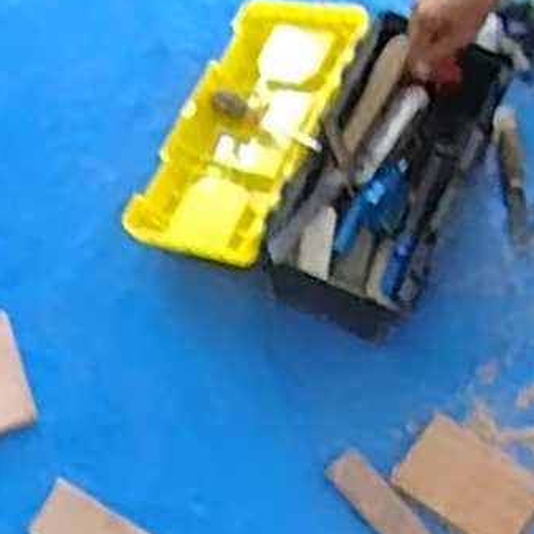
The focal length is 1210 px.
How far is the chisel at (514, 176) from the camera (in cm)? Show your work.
Opposite edges: (504, 105), (520, 247)
Actual span ≈ 20.3 cm
Span in pixels = √((520 − 504)² + (247 − 105)²) = 143 px
Distance from the camera = focal length × actual span / span in pixels = 1210 × 20.3 / 143 = 171.8 cm
